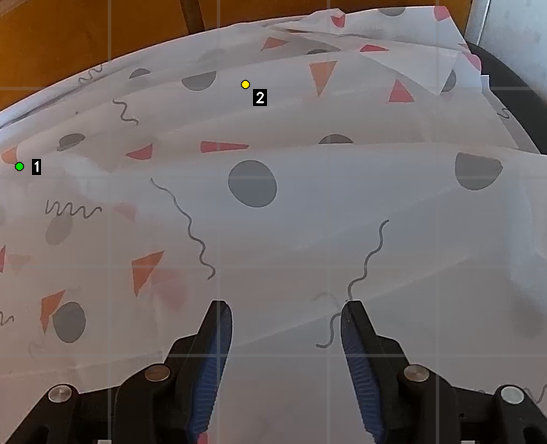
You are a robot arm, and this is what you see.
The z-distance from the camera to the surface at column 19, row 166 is twenty-five centimetres.
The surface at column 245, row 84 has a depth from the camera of twenty-five centimetres.
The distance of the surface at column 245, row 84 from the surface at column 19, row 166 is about twenty-three centimetres.
